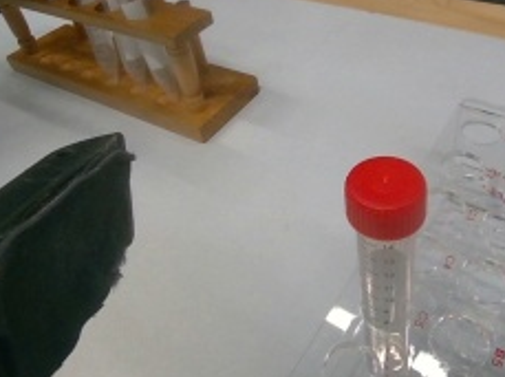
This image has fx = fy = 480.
teleop here, will the red cap at pixel [384, 184] fit between the pads at 1.8 inches open? (Y/N) Answer: Y
Using depth, how far is the red cap at pixel [384, 184] from the wooden rack at pixel [54, 58]? In inches, please. Answer: 15.7 inches
